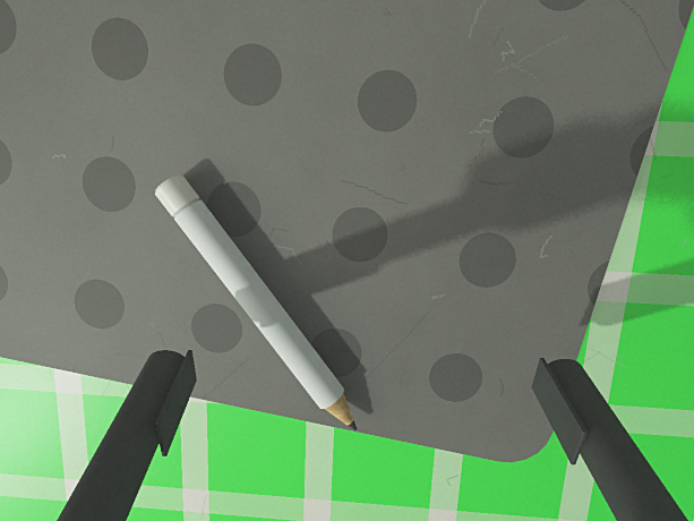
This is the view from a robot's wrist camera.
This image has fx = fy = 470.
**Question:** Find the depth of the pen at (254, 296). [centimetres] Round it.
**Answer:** 15

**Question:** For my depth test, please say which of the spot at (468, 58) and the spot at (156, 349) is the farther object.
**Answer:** spot at (156, 349)

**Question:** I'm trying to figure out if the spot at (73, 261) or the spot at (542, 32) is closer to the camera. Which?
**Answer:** spot at (542, 32)

